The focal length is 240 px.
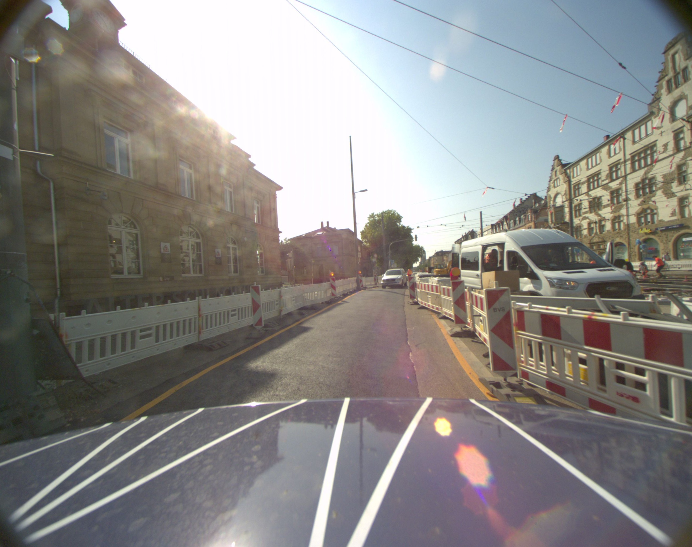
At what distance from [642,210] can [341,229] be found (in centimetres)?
4557

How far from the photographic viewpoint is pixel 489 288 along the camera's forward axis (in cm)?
540

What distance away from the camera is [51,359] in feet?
8.77

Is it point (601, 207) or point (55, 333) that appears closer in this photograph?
point (55, 333)

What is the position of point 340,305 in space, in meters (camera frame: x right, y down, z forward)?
(-0.34, 1.40, 11.81)

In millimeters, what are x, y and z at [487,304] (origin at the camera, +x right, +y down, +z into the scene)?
(3145, 642, 5471)

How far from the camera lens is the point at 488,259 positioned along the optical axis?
10271 millimetres

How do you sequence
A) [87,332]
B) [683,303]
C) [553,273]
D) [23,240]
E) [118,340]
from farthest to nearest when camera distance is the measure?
1. [683,303]
2. [23,240]
3. [553,273]
4. [118,340]
5. [87,332]

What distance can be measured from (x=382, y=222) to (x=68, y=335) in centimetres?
5698

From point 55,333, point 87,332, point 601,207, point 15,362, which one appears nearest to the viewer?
point 15,362

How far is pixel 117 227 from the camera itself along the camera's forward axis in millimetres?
10303

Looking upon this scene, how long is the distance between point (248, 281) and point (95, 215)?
9409mm

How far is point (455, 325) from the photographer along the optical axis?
5897mm

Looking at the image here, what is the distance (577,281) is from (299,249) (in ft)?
143

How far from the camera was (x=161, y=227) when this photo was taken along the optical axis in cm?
1178

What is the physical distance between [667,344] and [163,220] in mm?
15950

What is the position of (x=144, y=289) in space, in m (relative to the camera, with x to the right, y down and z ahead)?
(-9.11, 0.59, 10.92)

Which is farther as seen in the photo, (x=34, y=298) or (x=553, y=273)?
(x=34, y=298)

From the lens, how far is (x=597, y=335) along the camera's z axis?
114 inches

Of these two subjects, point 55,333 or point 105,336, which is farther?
point 105,336

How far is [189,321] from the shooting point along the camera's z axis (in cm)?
512

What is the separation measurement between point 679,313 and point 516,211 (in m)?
74.8

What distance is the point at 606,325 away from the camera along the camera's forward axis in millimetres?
3154
